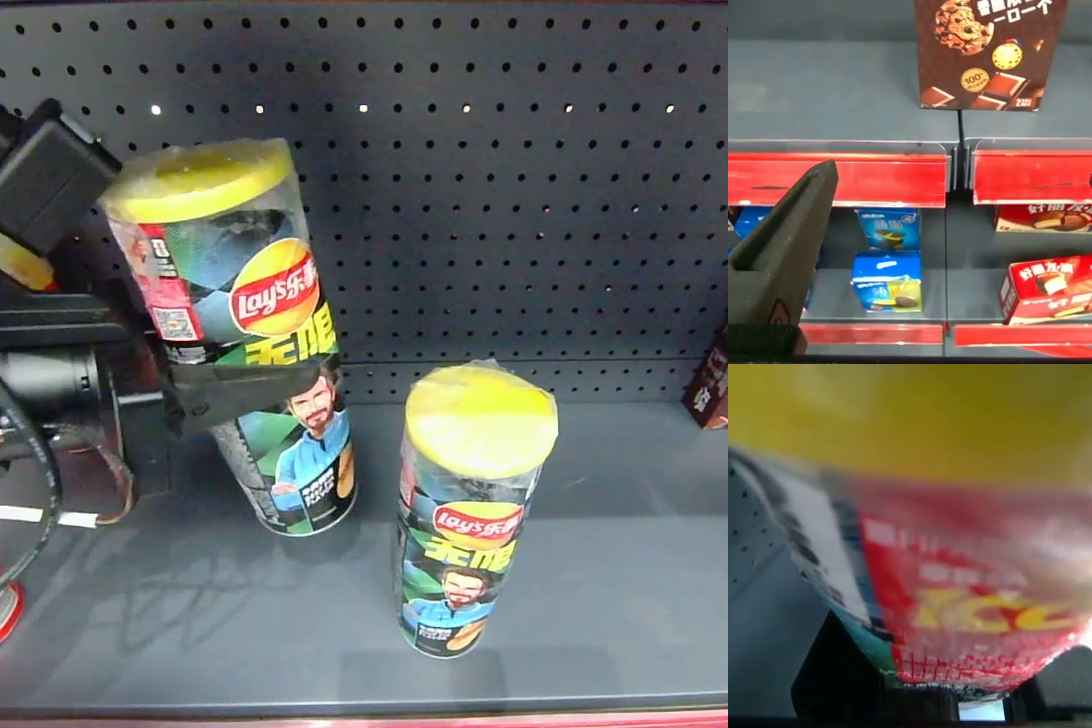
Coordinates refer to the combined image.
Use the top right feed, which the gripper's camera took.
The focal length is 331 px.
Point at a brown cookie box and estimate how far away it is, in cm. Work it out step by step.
Location: (990, 51)
Endpoints: (918, 55), (1052, 55)
Apparent size = 1052 - 918 = 134 px
Real size ~ 9.0 cm
Depth = focal length * real size / apparent size = 331 * 9.0 / 134 = 22.2 cm
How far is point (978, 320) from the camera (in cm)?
53.5
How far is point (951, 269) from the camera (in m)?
0.588
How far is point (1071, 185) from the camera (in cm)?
23.7
